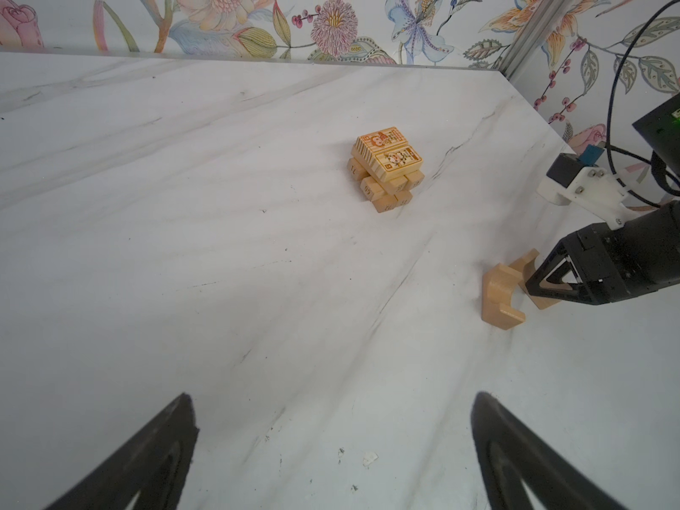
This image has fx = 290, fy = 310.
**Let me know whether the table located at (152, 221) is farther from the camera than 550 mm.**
no

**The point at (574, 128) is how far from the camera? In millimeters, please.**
625 mm

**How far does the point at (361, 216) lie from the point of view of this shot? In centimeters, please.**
35.5 cm

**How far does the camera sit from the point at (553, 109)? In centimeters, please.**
65.4 cm

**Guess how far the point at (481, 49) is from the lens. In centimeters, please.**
66.2 cm

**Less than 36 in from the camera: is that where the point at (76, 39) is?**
yes

